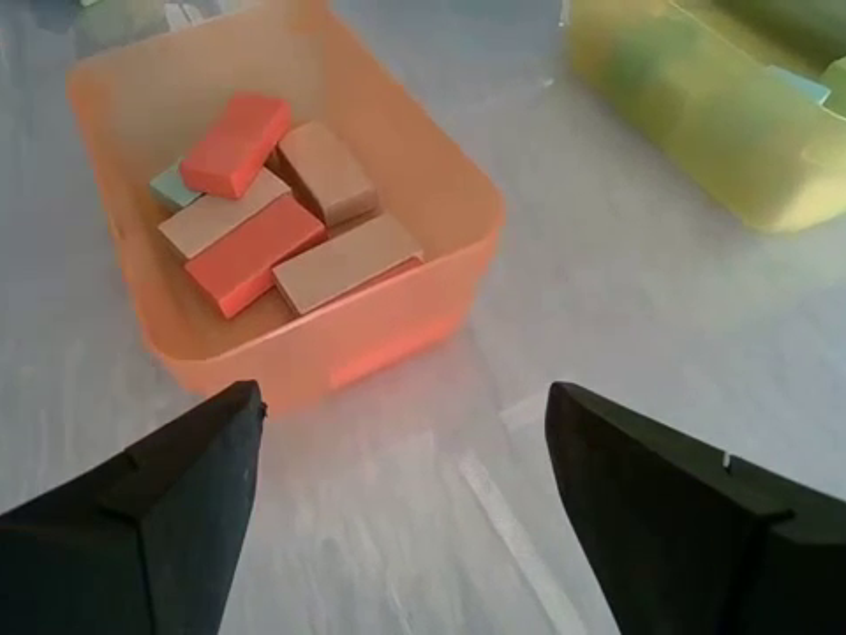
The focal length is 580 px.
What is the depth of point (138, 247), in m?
0.23
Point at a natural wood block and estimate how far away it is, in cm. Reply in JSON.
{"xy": [365, 253], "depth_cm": 25.0}
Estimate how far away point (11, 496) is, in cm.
22.1
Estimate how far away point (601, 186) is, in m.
0.29
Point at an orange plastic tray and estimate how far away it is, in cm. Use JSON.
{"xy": [154, 89], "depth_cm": 27.9}
